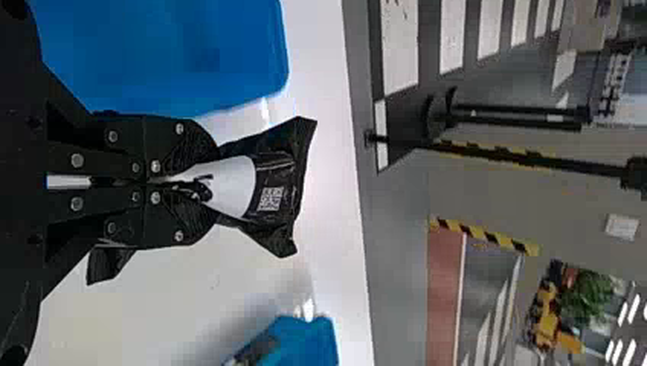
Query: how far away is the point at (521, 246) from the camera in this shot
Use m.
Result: Close to 2.281 meters.
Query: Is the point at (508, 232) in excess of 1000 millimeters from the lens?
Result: yes
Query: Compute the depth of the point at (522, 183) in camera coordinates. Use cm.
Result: Maybe 213.8 centimeters.
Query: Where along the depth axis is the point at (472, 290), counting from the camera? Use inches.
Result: 160.9 inches from the camera.
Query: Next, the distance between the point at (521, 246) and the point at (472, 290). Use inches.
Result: My estimate is 81.7 inches.
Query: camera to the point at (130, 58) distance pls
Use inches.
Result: Roughly 11.2 inches.
